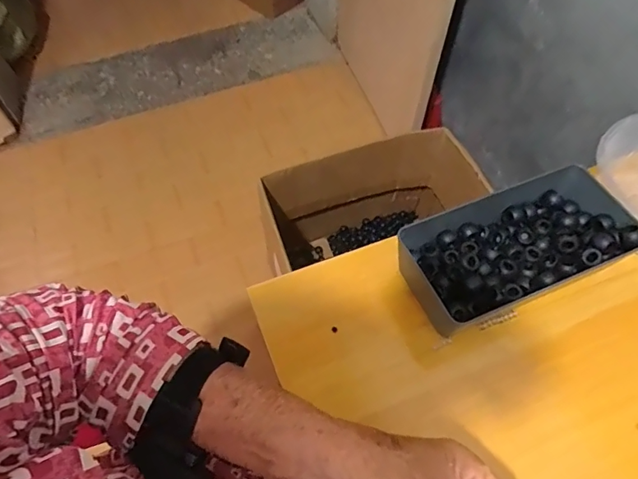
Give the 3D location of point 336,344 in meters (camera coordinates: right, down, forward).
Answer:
(0.013, 0.085, 0.369)

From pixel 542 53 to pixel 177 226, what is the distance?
31.42 inches

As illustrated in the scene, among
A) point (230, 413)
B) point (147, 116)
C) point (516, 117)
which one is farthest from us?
point (147, 116)

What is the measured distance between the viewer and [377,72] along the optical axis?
118.7cm

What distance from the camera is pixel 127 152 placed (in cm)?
106.9

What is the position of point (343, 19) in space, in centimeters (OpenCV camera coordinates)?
(7.3, -66.7, 137.5)

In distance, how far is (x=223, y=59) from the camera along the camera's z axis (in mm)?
1387

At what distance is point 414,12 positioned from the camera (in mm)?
939

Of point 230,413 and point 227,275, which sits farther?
point 227,275

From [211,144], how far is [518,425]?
0.993 meters

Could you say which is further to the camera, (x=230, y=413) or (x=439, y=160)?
(x=439, y=160)

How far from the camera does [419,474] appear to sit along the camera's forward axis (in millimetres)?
244

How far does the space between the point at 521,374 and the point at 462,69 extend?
0.862m

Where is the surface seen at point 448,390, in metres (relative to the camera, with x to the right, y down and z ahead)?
(0.098, 0.115, 0.350)

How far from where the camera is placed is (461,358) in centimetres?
36.2

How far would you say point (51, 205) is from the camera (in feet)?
3.244

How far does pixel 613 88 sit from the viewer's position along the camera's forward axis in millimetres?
694

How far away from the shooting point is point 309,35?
4.764ft

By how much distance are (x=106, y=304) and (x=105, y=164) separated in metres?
0.838

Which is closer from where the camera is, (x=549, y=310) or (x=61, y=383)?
(x=61, y=383)

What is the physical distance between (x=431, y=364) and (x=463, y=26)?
86.7cm

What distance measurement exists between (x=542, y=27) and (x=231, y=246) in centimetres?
71.9

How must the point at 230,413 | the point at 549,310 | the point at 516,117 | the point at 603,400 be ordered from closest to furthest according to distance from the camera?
the point at 230,413
the point at 603,400
the point at 549,310
the point at 516,117
